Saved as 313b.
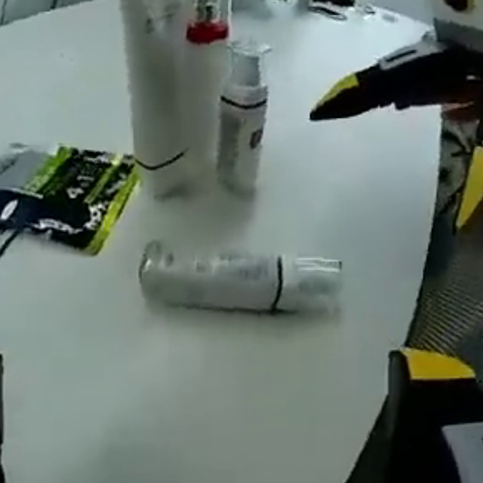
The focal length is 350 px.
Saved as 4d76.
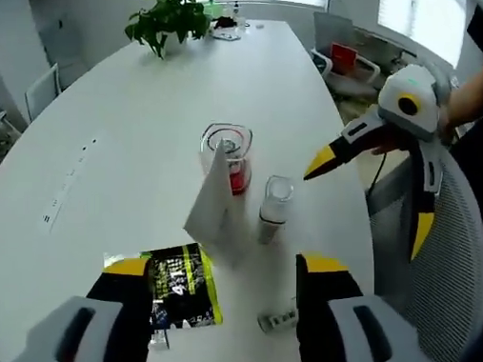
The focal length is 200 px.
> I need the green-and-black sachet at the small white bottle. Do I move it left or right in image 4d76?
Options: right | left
right
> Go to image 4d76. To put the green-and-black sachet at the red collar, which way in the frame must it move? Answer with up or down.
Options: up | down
up
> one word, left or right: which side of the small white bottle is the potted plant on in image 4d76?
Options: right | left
left
